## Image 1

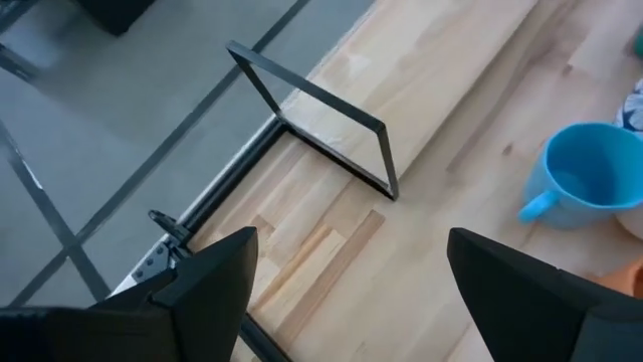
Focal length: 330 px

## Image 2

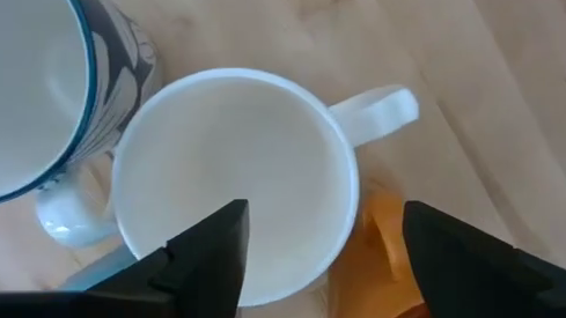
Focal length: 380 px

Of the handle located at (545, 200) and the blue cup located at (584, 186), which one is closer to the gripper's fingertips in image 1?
The handle
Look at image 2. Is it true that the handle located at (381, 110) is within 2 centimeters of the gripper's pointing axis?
No
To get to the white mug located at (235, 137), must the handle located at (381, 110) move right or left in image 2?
Left
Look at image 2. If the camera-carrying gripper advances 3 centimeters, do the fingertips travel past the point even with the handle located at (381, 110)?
No
